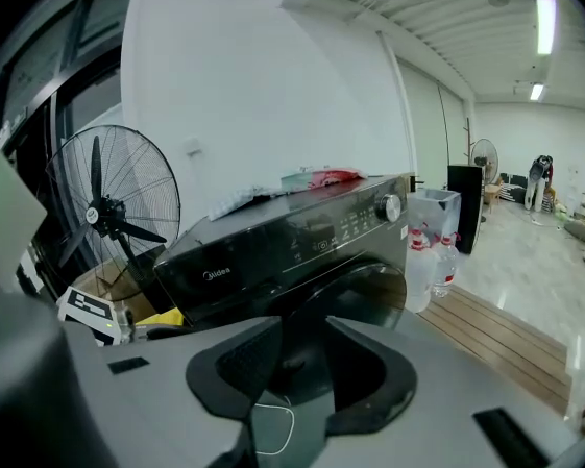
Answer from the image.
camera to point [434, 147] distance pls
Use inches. Depth: 64.9 in.
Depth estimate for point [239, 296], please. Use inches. Somewhere near 10.0 in.
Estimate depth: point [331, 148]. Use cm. Depth: 100.5 cm.
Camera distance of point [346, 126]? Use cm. It's roughly 99.9 cm from the lens.
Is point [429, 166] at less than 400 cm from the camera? Yes.
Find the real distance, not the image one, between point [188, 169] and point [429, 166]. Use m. Close to 2.695 m.
